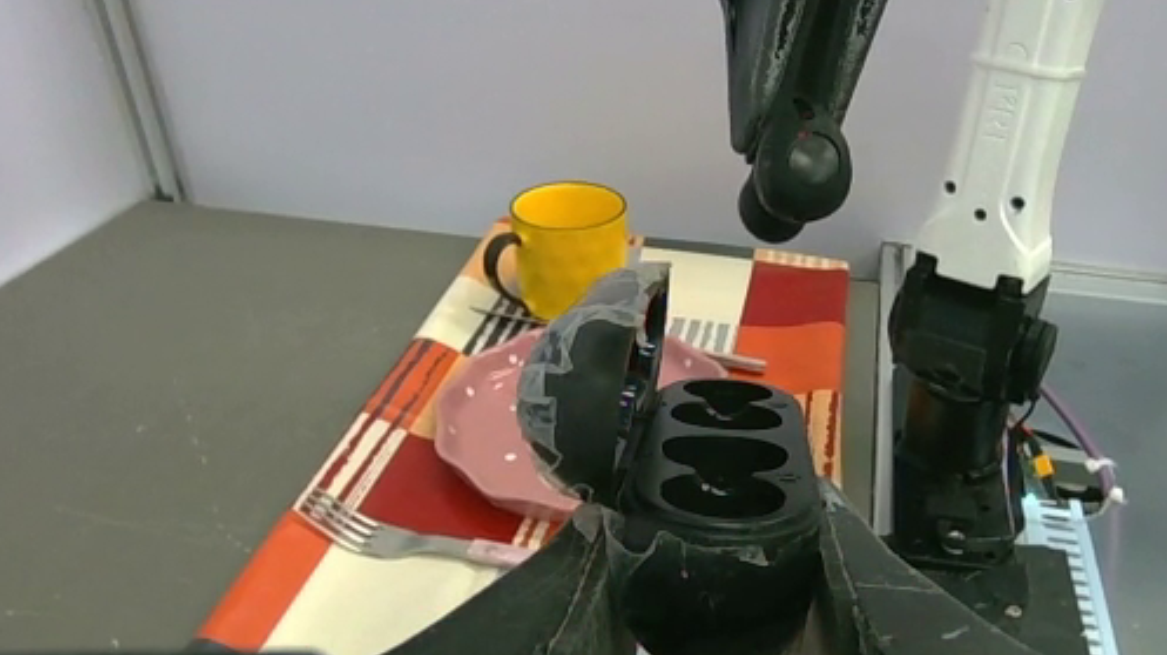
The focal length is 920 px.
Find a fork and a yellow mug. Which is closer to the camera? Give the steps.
Fork: pixel (398, 541), depth ≈ 51.8 cm
Yellow mug: pixel (564, 245), depth ≈ 67.3 cm
Depths: 51.8 < 67.3
Closer to the camera: fork
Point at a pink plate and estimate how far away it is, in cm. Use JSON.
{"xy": [484, 416], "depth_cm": 60.0}
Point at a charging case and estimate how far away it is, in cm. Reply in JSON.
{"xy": [724, 475], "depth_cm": 12.8}
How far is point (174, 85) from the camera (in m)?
0.883
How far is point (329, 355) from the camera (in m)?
0.676
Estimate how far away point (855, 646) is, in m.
0.084
